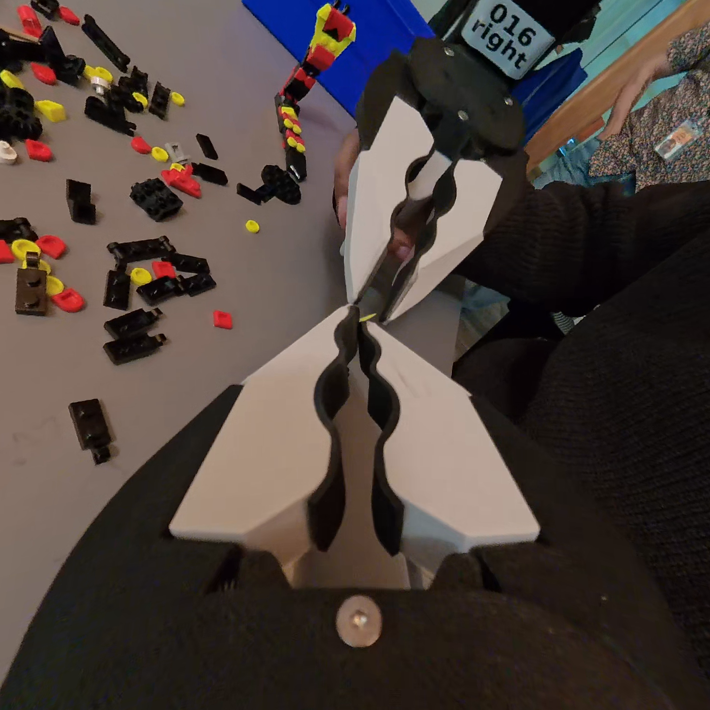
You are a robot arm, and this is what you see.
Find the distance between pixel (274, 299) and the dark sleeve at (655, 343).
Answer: 9.6 in
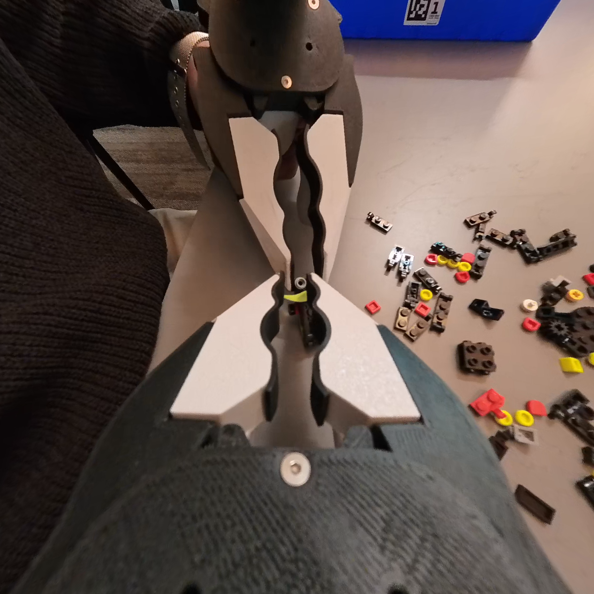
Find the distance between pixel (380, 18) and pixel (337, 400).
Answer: 17.9 in
